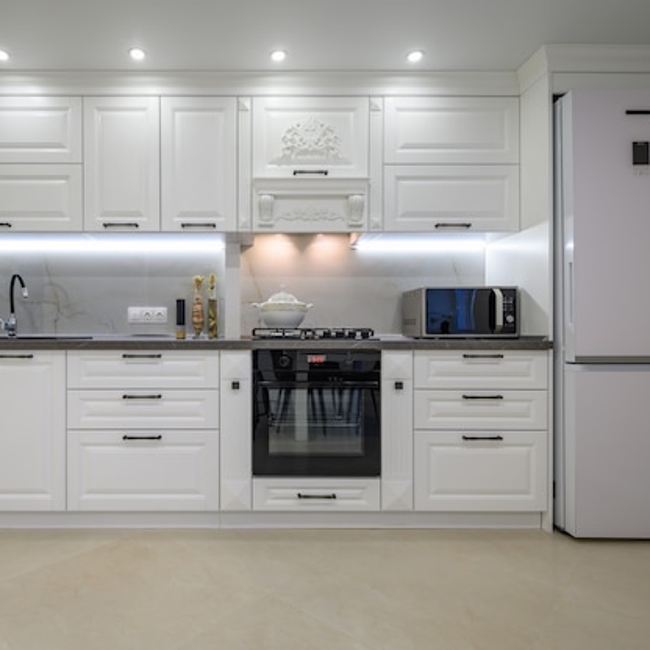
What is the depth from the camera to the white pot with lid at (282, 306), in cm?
309.0
